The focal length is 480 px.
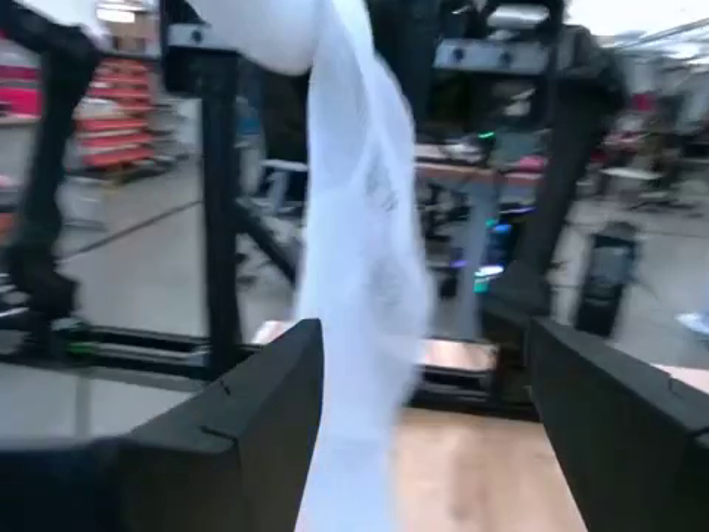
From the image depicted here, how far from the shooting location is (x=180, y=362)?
61.1 centimetres

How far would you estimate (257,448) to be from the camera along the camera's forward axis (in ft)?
0.220

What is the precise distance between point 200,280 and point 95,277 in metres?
0.532

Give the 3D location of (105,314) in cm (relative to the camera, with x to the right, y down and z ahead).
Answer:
(-110.7, 21.3, 217.9)

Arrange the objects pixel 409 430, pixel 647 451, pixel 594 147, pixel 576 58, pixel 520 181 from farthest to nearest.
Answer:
1. pixel 520 181
2. pixel 409 430
3. pixel 594 147
4. pixel 576 58
5. pixel 647 451

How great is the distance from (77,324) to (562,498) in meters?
0.620

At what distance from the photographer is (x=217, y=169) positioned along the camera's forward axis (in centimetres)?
51.6

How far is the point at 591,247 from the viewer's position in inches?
88.55

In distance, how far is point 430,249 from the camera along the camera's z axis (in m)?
3.203

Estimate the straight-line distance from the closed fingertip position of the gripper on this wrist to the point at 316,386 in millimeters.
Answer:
26

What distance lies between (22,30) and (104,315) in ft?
6.013

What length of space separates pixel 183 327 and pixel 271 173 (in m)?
0.853

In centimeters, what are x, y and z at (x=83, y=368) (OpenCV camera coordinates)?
(-35.9, 13.6, 65.0)

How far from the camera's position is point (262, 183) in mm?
2457

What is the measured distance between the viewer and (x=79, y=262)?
2.700 meters

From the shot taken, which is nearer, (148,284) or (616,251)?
(616,251)

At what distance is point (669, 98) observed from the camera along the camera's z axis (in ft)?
14.081

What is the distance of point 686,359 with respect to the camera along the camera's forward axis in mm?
2125

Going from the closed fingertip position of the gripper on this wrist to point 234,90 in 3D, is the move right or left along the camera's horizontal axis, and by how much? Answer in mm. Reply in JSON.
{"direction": "left", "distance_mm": 137}

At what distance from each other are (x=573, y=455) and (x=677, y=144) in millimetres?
5342

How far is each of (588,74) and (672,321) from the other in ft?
8.515

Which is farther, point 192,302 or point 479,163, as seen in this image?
point 192,302

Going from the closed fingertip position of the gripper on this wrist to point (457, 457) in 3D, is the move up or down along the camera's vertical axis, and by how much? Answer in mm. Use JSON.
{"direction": "down", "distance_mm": 185}

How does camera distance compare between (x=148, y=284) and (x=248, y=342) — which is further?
(x=148, y=284)

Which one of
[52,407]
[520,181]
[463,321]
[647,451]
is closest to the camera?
[647,451]

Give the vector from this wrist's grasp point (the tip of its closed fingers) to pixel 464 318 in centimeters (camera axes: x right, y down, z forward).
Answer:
(49.2, 22.2, 207.1)

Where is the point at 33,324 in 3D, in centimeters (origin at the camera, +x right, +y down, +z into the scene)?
(-40.3, 7.3, 61.8)
